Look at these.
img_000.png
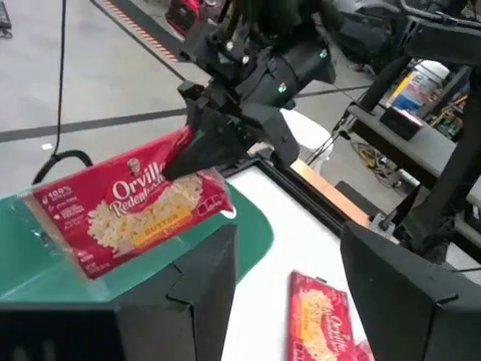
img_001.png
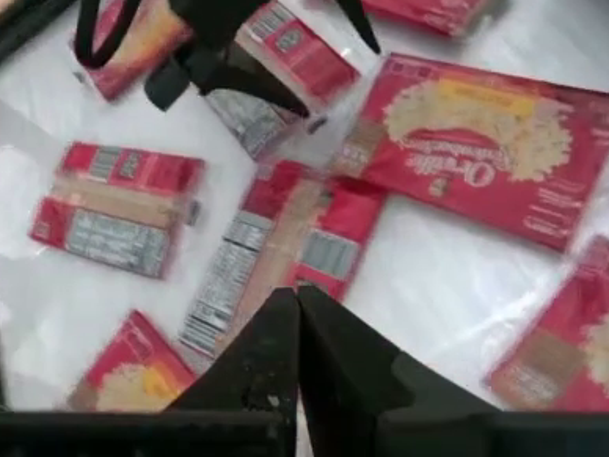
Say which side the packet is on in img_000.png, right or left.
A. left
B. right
A.
